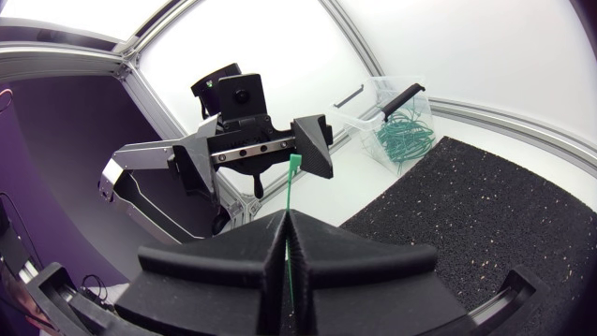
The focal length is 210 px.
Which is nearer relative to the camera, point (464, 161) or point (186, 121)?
point (464, 161)

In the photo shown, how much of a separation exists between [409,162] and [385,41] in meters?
0.408

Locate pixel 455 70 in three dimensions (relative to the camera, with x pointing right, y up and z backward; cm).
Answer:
(40.0, 23.9, -38.9)

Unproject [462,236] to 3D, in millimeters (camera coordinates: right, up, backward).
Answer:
(255, -109, -246)

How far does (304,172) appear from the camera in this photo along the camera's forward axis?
77.8 cm

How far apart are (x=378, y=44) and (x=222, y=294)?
786 mm

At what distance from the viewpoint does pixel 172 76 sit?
1.977 ft

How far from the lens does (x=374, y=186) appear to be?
499 mm

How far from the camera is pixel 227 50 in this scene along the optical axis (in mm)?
612

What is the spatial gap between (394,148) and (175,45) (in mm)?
762

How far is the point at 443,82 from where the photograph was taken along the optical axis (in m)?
0.462

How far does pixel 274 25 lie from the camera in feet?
2.001

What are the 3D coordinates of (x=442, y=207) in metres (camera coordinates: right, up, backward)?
(0.257, -0.073, -0.312)

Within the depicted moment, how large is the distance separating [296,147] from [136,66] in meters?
0.742

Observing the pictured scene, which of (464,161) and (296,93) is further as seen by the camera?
(296,93)

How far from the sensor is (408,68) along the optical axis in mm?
566

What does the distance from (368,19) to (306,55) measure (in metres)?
0.255

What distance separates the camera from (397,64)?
0.597 metres

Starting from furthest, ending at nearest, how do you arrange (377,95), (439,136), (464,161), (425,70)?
(377,95) > (425,70) > (439,136) > (464,161)

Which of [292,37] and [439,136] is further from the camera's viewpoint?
[292,37]

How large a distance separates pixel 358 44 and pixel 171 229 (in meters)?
0.800

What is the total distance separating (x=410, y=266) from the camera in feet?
0.127

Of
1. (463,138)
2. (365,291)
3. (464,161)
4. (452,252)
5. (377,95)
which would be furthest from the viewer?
(377,95)
